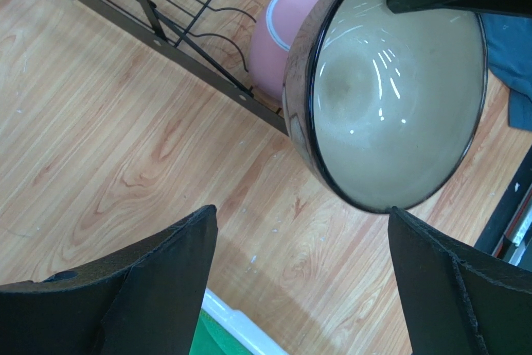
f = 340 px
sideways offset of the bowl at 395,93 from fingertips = right by 6 centimeters
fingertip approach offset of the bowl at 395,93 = 10 centimeters
